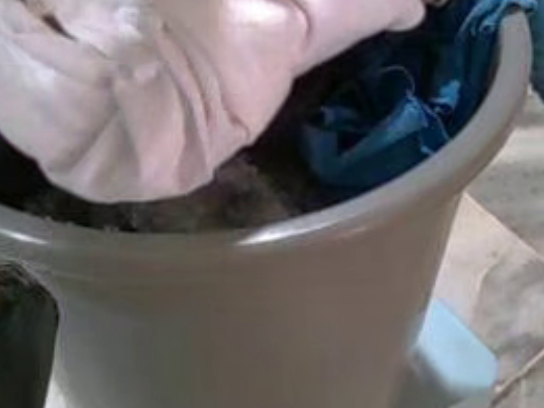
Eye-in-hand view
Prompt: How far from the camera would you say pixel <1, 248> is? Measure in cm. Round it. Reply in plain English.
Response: Pixel <1, 248> sits 35 cm from the camera.

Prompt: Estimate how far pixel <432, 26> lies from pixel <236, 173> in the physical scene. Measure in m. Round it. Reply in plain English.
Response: The direct distance between pixel <236, 173> and pixel <432, 26> works out to 0.16 m.

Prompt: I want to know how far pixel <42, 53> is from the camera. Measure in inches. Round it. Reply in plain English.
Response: The range from the camera to pixel <42, 53> is 13 in.

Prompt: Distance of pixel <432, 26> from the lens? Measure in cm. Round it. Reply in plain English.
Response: The distance between the lens and pixel <432, 26> is 47 cm.

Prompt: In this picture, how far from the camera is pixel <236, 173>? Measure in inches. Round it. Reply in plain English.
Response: The range from the camera to pixel <236, 173> is 15 in.

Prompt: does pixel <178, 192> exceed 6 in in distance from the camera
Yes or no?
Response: Yes

